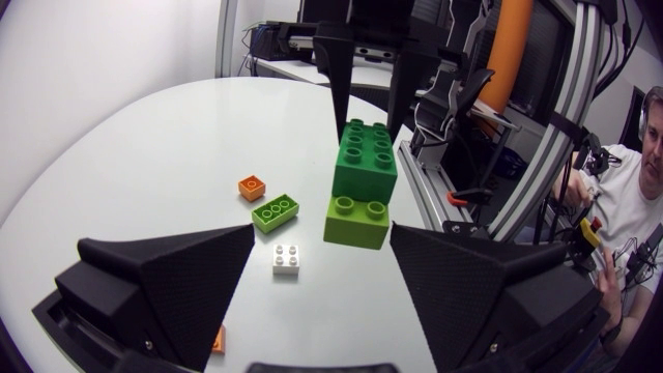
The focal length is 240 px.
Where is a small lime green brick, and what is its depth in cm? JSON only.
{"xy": [357, 219], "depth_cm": 11.0}
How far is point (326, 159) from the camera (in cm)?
49.2
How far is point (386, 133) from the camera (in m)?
0.152
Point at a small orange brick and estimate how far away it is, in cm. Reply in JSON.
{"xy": [252, 187], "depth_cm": 35.2}
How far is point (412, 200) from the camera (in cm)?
42.2
